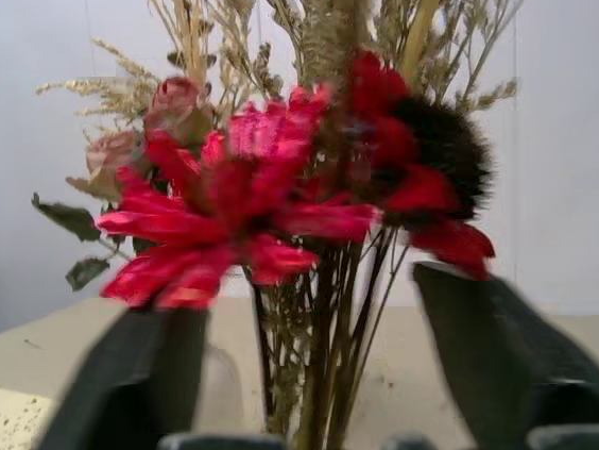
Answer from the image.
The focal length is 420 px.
### When you look at this picture and think about how far things are from the camera, which would you say is nearer, point x=574, y=448 or point x=242, y=195?
A. point x=242, y=195
B. point x=574, y=448
B

### what depth is point x=161, y=297 at
A. 3.9 centimetres
B. 7.8 centimetres
B

### Can you tell me which is farther away, point x=106, y=346 or point x=277, y=348?
A. point x=277, y=348
B. point x=106, y=346
A

### From the camera, how far is point x=313, y=256?
A. 8.5 centimetres
B. 4.8 centimetres
A

